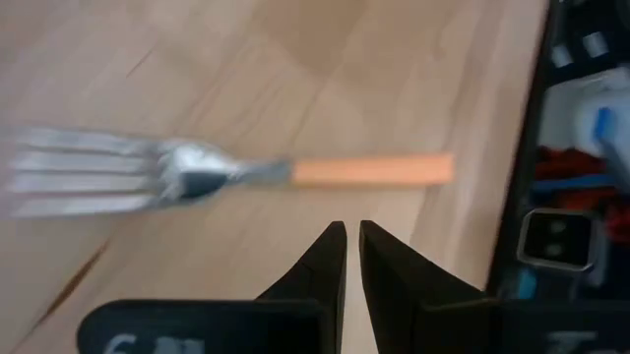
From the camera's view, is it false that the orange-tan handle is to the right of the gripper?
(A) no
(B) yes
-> (A)
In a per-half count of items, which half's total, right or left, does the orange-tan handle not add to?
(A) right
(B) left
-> (B)
